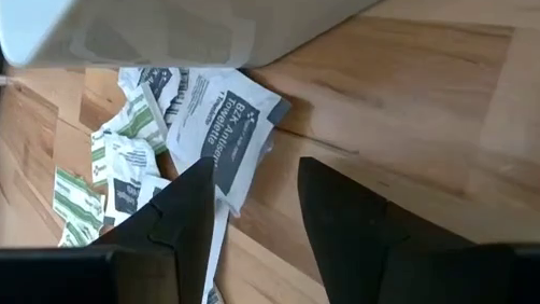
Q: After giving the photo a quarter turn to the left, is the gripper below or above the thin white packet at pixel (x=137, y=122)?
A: above
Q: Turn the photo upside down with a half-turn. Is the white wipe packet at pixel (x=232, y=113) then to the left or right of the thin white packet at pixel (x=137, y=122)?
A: left
